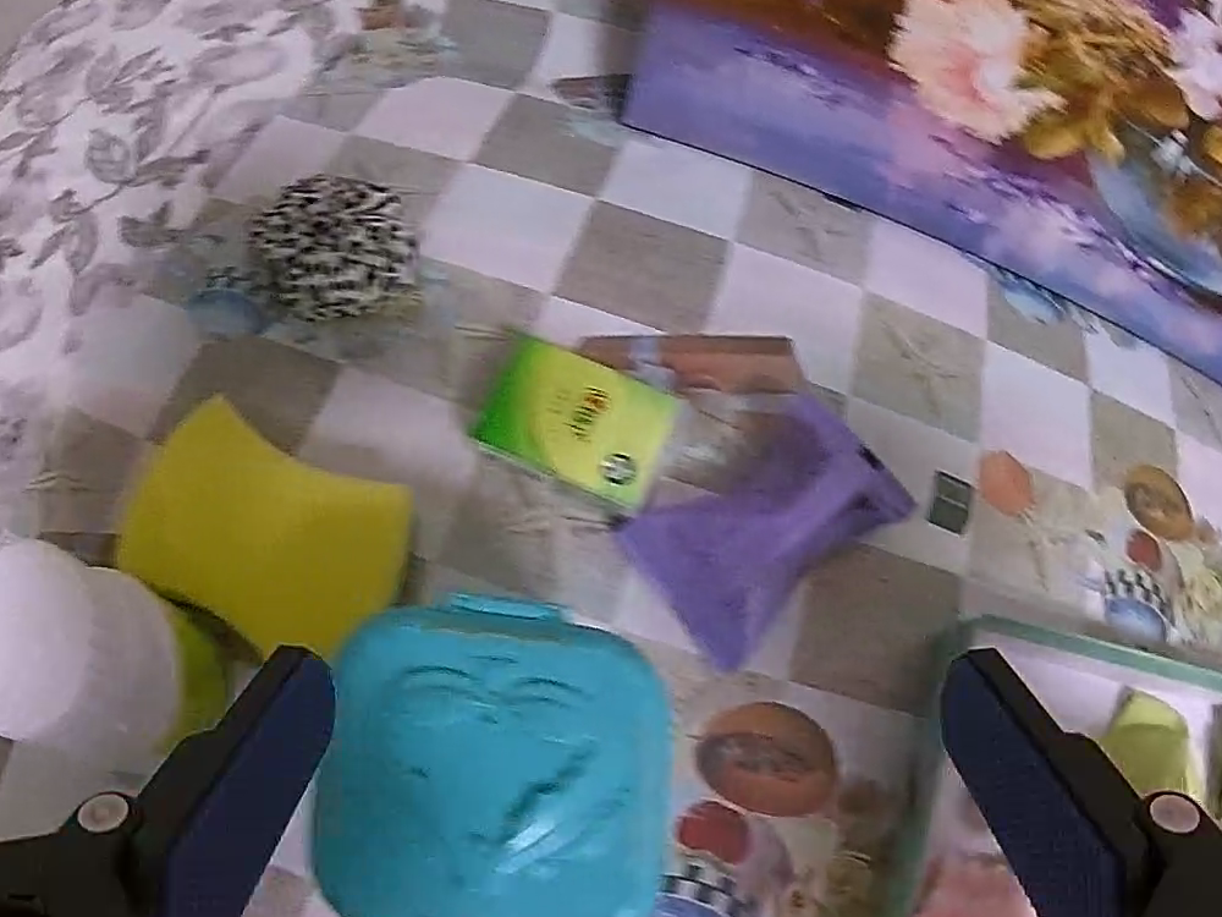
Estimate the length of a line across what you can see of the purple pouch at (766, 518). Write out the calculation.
Actual size: about 9.2 cm
Opposite edges: (670, 605), (857, 438)
Size in the image = sqrt((857 - 670)^2 + (605 - 438)^2) = 251 px
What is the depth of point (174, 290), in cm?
29.3
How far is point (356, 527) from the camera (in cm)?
23.3
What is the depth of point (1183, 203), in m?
0.300
